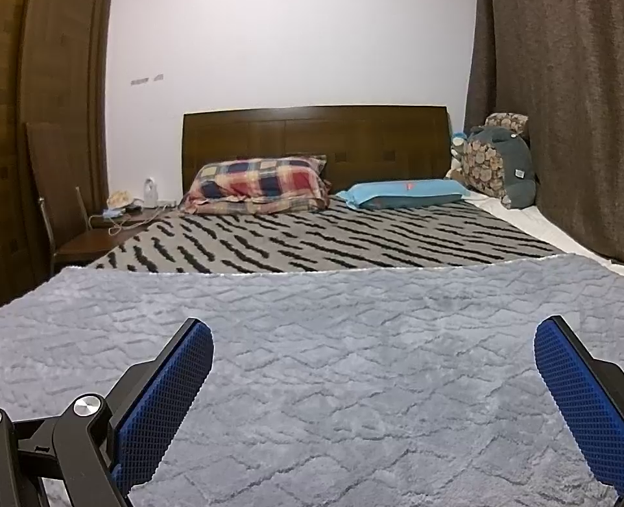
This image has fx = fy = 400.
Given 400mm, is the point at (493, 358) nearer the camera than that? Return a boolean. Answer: false
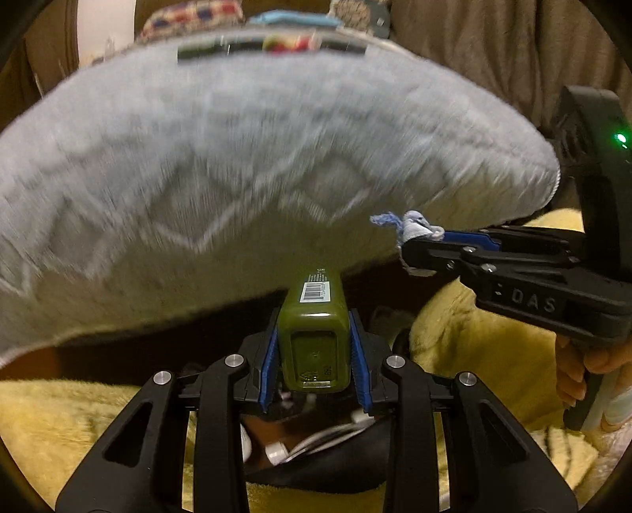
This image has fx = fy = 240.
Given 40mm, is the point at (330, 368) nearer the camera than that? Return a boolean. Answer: false
